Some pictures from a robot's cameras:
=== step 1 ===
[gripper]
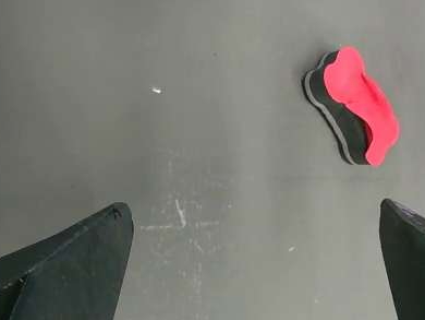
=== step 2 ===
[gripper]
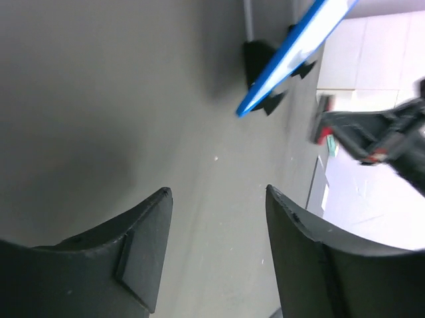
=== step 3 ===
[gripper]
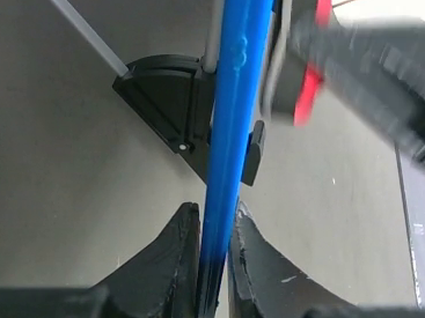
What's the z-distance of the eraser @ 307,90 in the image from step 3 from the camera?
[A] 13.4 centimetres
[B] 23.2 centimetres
B
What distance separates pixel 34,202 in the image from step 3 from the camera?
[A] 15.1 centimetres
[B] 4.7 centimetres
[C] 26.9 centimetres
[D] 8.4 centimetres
A
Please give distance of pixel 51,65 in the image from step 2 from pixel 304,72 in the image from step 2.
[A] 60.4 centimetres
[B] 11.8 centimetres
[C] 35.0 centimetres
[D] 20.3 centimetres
C
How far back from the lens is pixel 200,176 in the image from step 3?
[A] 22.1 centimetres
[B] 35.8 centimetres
A
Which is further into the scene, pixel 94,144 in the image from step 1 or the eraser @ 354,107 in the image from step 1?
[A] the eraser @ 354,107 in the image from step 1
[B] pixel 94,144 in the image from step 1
A
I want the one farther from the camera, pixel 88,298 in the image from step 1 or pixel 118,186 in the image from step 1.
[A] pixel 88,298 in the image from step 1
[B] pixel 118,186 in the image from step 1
B
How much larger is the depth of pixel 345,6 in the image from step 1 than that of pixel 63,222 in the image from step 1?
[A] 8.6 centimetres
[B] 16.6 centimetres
A
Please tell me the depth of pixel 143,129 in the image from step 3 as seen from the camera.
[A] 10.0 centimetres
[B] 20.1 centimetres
B
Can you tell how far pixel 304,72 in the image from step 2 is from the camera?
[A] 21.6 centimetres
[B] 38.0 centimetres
B
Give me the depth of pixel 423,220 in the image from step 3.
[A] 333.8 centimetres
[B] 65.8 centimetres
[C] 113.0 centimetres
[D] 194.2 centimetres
B
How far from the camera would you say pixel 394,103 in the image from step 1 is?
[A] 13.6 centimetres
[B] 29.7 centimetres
B
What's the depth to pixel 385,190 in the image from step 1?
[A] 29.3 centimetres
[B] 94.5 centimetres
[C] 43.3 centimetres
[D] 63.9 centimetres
A
